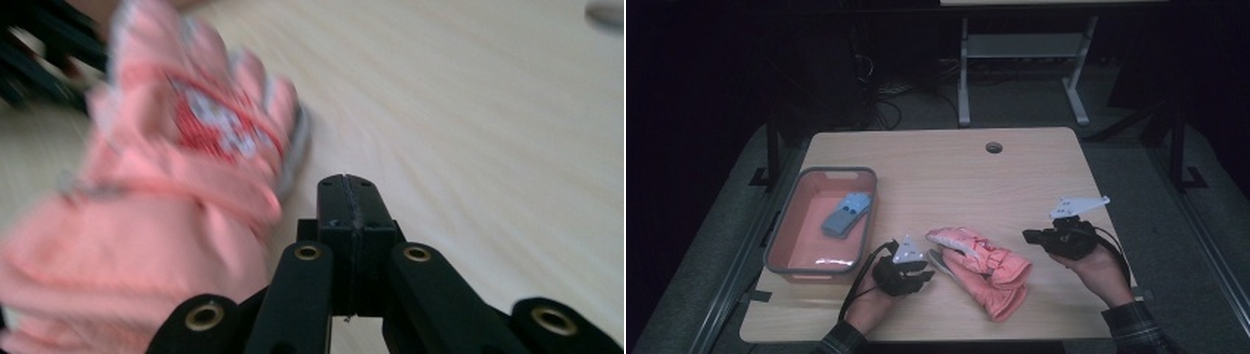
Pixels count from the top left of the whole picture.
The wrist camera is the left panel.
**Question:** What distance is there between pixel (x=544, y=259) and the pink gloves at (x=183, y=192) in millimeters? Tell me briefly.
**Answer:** Best guess: 196 millimetres.

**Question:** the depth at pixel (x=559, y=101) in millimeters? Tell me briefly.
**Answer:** 236 millimetres or so.

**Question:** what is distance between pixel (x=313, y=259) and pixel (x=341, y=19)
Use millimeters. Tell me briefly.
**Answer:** Close to 294 millimetres.

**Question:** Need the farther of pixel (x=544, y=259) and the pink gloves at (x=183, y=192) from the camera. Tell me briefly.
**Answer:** It would be pixel (x=544, y=259).

